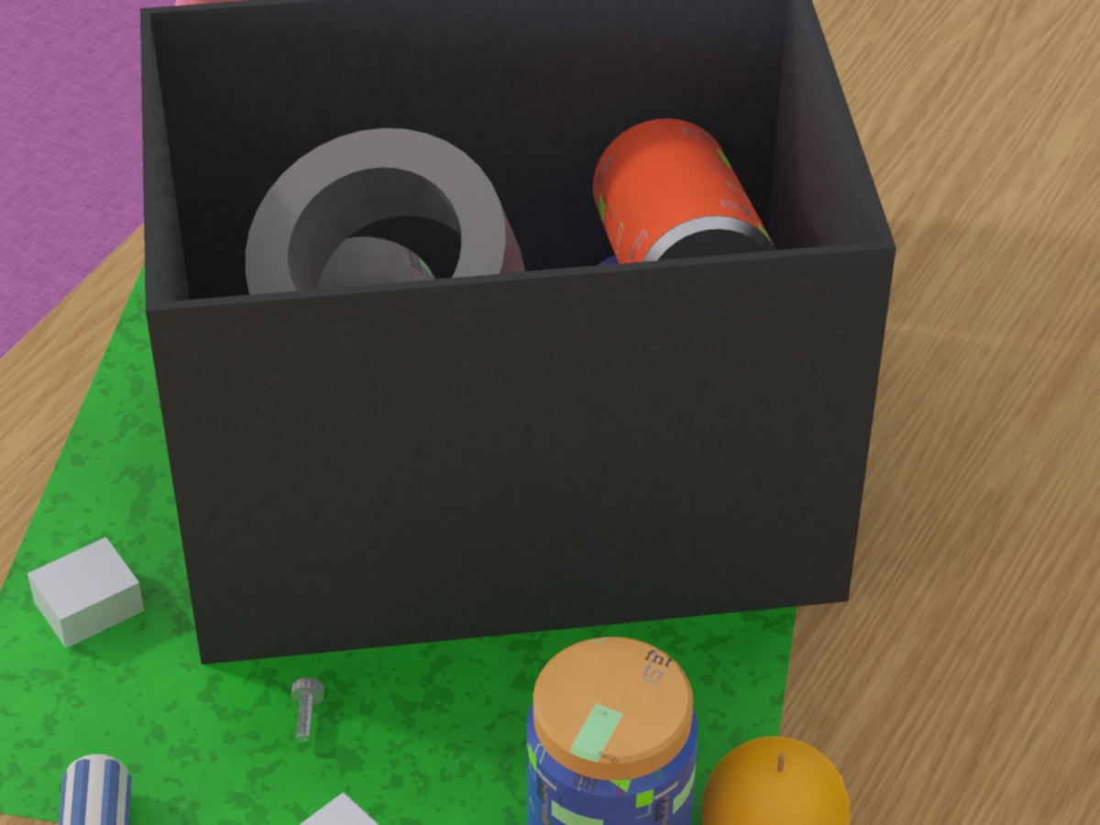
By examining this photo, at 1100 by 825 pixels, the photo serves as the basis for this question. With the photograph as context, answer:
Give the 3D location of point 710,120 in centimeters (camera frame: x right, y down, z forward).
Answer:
(7.7, -14.0, 118.5)

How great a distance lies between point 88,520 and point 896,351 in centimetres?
41.7

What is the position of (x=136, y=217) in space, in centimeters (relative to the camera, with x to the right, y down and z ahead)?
(-38.1, -17.9, 227.0)

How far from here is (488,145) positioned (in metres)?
1.179

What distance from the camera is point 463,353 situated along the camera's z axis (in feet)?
3.287

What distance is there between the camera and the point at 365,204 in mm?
1091

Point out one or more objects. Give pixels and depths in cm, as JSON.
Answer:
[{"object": "bolt", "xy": [306, 700], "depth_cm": 109.4}]

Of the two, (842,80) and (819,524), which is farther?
(842,80)

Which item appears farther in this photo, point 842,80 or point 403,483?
point 842,80

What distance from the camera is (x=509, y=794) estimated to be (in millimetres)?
1070

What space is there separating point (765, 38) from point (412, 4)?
0.168 m

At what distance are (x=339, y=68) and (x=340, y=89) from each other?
1.2 cm

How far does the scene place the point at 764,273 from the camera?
99.2 centimetres

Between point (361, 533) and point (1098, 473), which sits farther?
point (1098, 473)

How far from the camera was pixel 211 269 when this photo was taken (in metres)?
1.212

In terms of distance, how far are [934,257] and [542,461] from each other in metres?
0.352

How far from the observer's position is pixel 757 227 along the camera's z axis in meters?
1.074

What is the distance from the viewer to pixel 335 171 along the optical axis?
3.494 feet
